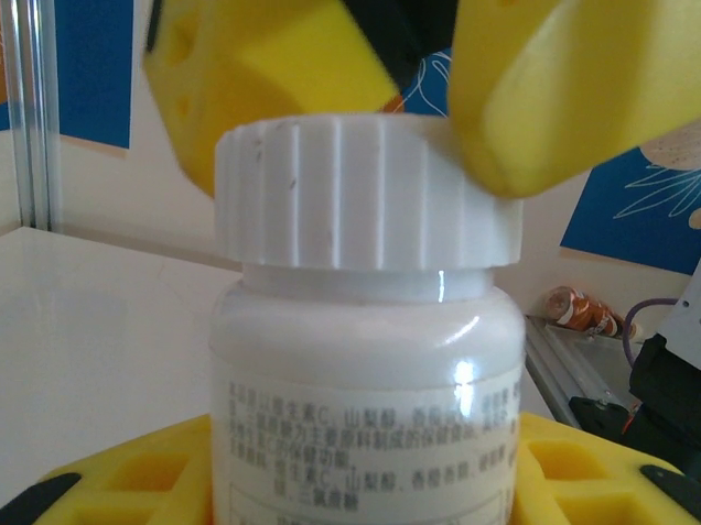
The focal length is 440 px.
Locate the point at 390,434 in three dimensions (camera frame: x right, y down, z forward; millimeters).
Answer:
(4, 19, 47)

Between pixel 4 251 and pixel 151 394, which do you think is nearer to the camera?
pixel 151 394

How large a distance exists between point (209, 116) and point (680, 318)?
0.405m

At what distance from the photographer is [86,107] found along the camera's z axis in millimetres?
594

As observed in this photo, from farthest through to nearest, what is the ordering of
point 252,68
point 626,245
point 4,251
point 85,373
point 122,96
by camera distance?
1. point 626,245
2. point 122,96
3. point 4,251
4. point 85,373
5. point 252,68

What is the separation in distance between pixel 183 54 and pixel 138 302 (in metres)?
0.479

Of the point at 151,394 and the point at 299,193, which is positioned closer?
the point at 299,193

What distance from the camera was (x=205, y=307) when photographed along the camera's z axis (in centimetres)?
51.8

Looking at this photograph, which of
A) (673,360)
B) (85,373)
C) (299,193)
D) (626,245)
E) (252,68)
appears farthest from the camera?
(626,245)

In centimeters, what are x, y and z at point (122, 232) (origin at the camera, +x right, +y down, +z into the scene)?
(-34.7, -4.5, 65.7)

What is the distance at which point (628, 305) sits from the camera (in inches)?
27.27

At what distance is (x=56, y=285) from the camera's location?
0.490 meters

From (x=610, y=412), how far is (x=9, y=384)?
59.0 cm

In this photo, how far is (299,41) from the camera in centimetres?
8.2

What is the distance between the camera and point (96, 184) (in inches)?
24.91

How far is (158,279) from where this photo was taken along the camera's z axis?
0.551 meters

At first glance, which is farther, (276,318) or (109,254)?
(109,254)

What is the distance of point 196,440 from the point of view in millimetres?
72

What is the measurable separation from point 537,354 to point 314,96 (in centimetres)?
58.5

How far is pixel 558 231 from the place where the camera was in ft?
2.120

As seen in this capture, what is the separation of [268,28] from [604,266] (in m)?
0.719

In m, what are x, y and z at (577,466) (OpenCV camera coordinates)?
(0.036, 0.032, 0.068)
